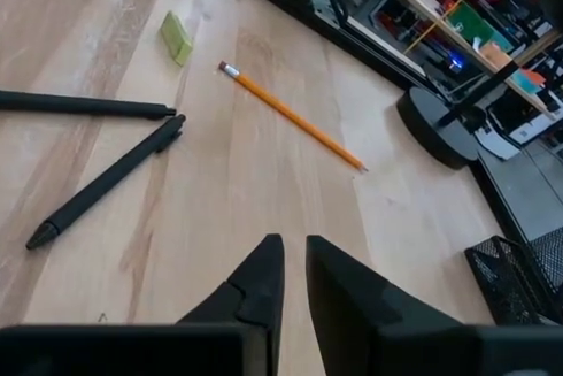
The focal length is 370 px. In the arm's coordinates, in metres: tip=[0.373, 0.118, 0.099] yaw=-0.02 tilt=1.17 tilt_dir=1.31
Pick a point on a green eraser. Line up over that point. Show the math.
Green eraser: pixel (177, 39)
Spot straight below the gripper: (162, 358)
Offset right in the picture: about -0.041 m (measured parallel to the ground, though from here the point appears right of the landing spot)
Offset up in the picture: about 0.250 m
Picture right, in the arm's axes = (cos(yaw), sin(yaw)) = (cos(-0.02), sin(-0.02)) = (1.000, -0.020)
Picture up, in the arm's axes = (-sin(yaw), cos(yaw)) = (0.020, 1.000)
Move = offset right * picture right + offset up * picture up = -0.041 * (1.000, -0.020) + 0.250 * (0.020, 1.000) = (-0.036, 0.251) m
Goal = tip + move = (0.373, 0.118) + (-0.036, 0.251) = (0.337, 0.369) m
Length of the move = sqrt((-0.036)^2 + 0.251^2) = 0.254 m
Lined up before the move (within 0.02 m)? 0.254 >= 0.02, so no
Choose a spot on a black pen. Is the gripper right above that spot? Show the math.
Black pen: pixel (164, 136)
Spot straight below the gripper: (162, 358)
Offset right in the picture: about -0.029 m
Offset up in the picture: about 0.137 m
Picture right, in the arm's axes = (cos(yaw), sin(yaw)) = (cos(-0.02), sin(-0.02)) = (1.000, -0.020)
Picture up, in the arm's axes = (-sin(yaw), cos(yaw)) = (0.020, 1.000)
Move = offset right * picture right + offset up * picture up = -0.029 * (1.000, -0.020) + 0.137 * (0.020, 1.000) = (-0.026, 0.138) m
Goal = tip + move = (0.373, 0.118) + (-0.026, 0.138) = (0.347, 0.256) m
Length of the move = sqrt((-0.026)^2 + 0.138^2) = 0.140 m
Lined up (within 0.02 m)? 0.140 >= 0.02, so no
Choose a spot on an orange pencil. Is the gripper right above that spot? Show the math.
Orange pencil: pixel (228, 68)
Spot straight below the gripper: (162, 358)
Offset right in the picture: about 0.013 m
Offset up in the picture: about 0.266 m
Picture right, in the arm's axes = (cos(yaw), sin(yaw)) = (cos(-0.02), sin(-0.02)) = (1.000, -0.020)
Picture up, in the arm's axes = (-sin(yaw), cos(yaw)) = (0.020, 1.000)
Move = offset right * picture right + offset up * picture up = 0.013 * (1.000, -0.020) + 0.266 * (0.020, 1.000) = (0.018, 0.266) m
Goal = tip + move = (0.373, 0.118) + (0.018, 0.266) = (0.391, 0.384) m
Length of the move = sqrt(0.018^2 + 0.266^2) = 0.267 m
Lined up (within 0.02 m)? 0.267 >= 0.02, so no
